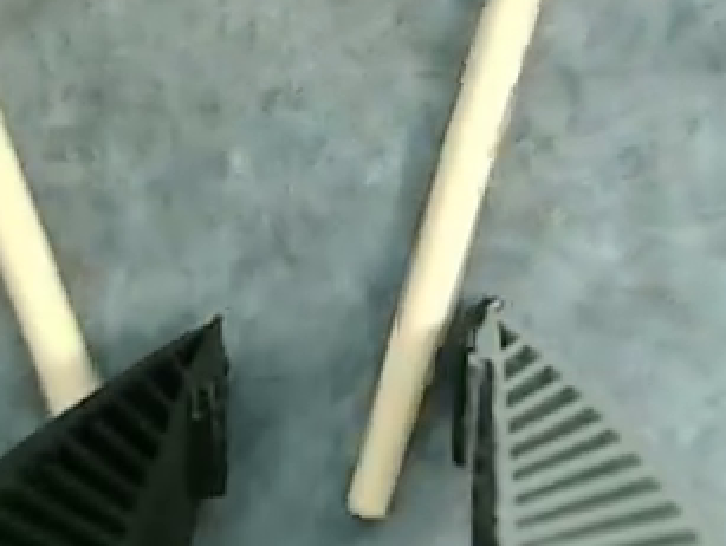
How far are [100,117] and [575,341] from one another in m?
0.063

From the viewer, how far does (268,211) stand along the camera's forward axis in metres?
0.127

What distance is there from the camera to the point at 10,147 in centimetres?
12.3

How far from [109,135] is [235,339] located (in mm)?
29

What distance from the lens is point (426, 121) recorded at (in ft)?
0.425

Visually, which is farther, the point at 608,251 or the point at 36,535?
the point at 608,251

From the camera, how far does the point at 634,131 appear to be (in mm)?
132

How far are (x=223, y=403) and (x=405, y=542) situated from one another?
2.7 centimetres

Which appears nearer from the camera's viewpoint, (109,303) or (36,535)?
(36,535)

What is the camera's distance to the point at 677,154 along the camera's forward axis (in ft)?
0.436

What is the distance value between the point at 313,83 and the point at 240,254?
23 mm

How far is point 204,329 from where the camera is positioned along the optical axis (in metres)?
0.122

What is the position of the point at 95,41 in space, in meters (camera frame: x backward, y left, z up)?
(-0.126, 0.032, 0.028)

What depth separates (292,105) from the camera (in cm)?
12.8

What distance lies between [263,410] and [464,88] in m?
0.045

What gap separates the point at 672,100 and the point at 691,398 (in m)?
0.036

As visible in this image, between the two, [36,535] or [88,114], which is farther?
[88,114]

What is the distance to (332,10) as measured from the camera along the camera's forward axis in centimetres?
12.9

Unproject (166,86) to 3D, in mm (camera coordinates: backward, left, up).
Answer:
(-126, 24, 22)

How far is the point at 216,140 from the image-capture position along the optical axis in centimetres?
12.6

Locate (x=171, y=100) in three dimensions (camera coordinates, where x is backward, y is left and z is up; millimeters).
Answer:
(-126, 23, 21)
